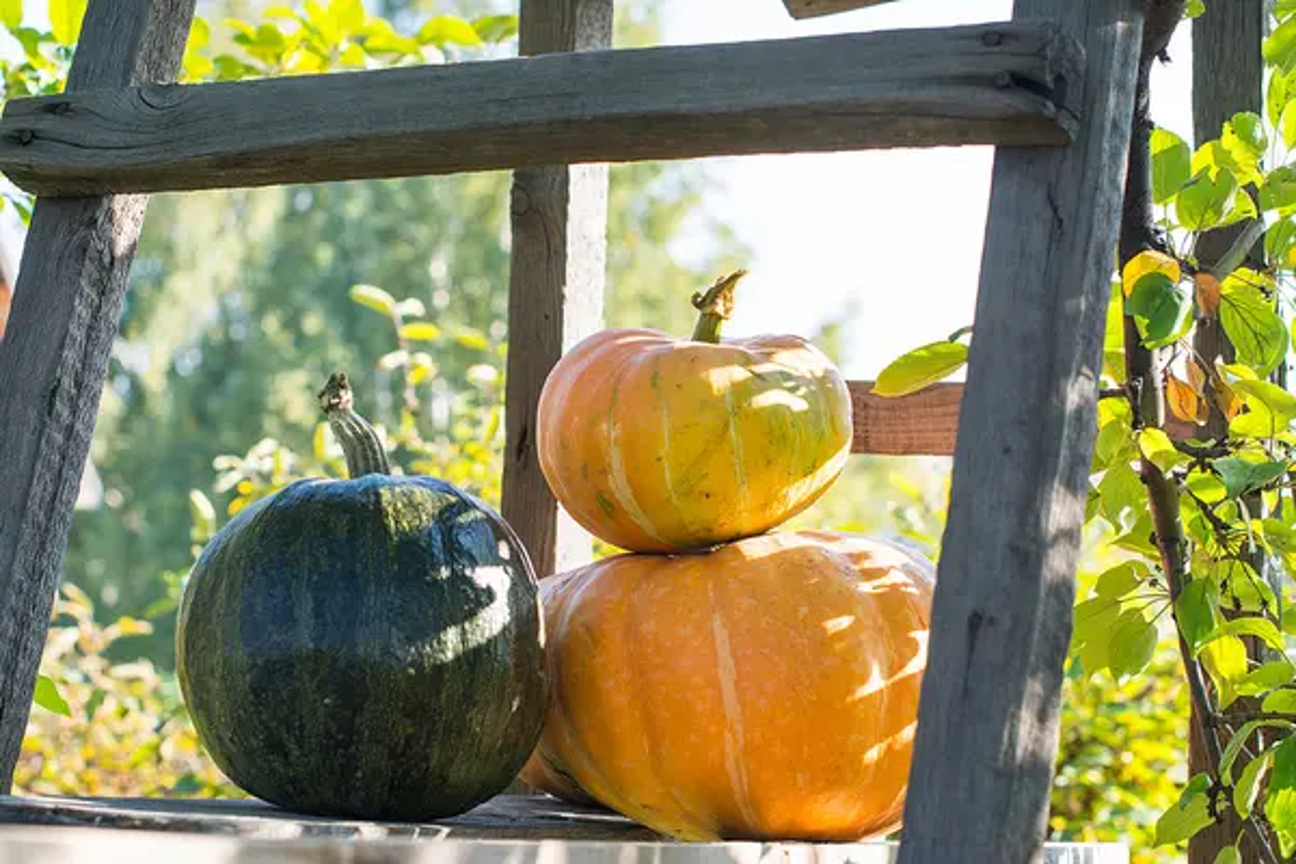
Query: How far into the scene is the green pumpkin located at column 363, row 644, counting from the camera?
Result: Estimated at 156.3 centimetres.
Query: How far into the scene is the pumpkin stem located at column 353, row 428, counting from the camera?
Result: Estimated at 171.4 centimetres.
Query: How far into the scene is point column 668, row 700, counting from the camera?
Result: Estimated at 163.9 centimetres.
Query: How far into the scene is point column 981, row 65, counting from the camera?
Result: Estimated at 144.3 centimetres.
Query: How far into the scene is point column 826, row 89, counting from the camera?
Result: Estimated at 146.7 centimetres.
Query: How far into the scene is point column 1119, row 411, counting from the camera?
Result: Estimated at 170.2 centimetres.
